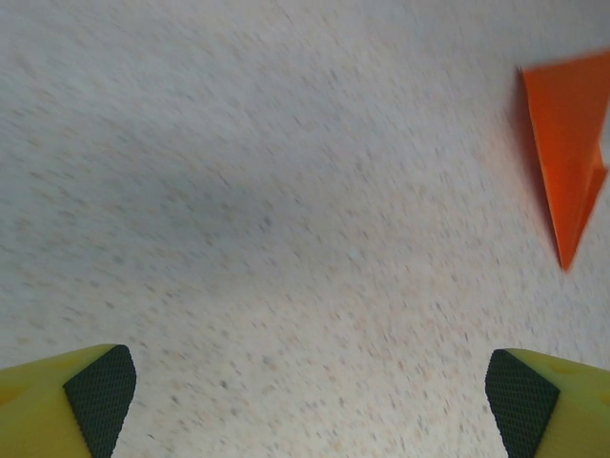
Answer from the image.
According to the wrist camera, the orange paper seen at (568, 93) sits relative to the claw's center line at 3 centimetres up.
The off-center distance of the orange paper from the gripper centerline is 22 centimetres to the right.
The forward offset of the orange paper from the gripper's fingertips along the gripper's axis is 27 centimetres.
